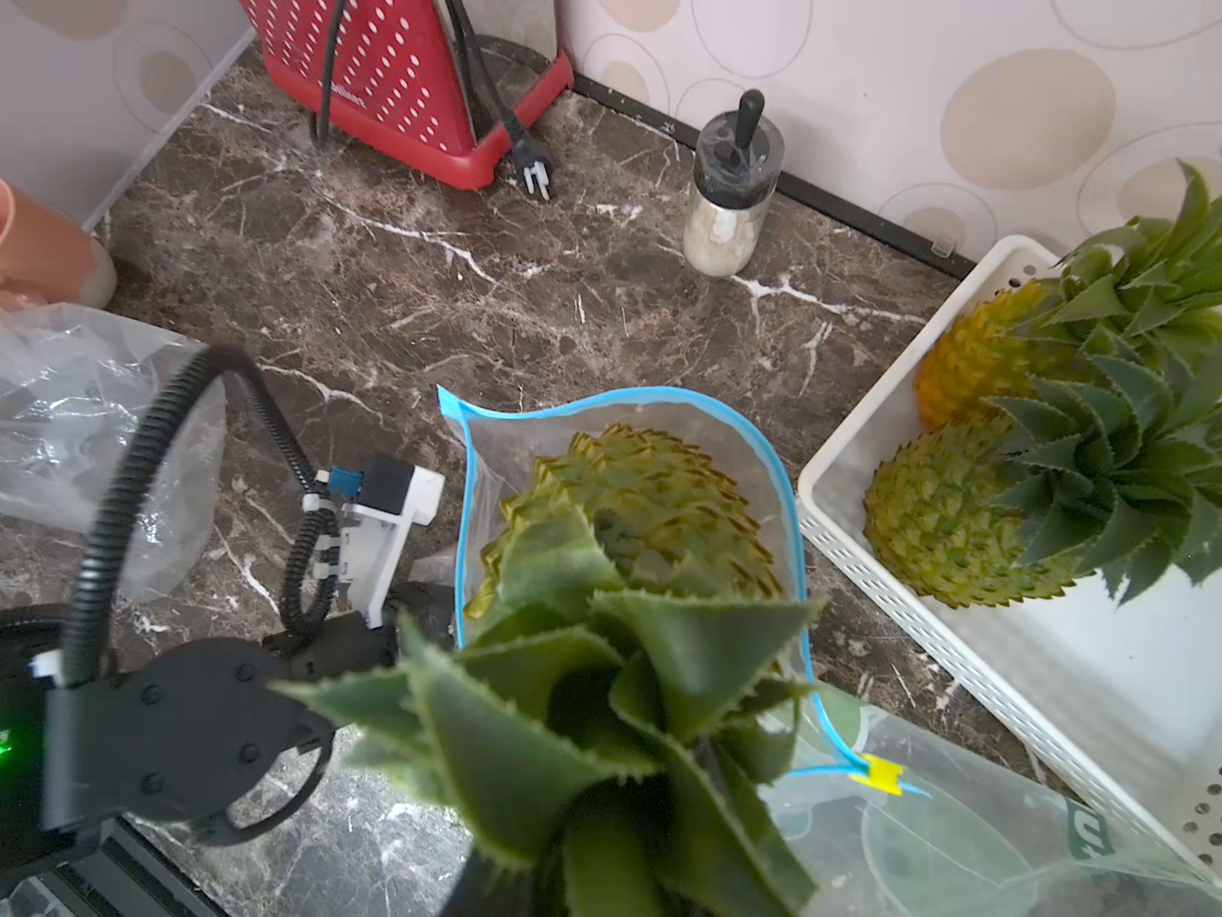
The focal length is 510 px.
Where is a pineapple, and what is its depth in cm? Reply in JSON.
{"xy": [1065, 488], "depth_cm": 24.1}
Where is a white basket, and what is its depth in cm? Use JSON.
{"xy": [1171, 695], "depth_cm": 37.1}
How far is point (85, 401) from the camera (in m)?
0.363
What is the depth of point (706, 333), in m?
0.458
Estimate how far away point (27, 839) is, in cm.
19.7
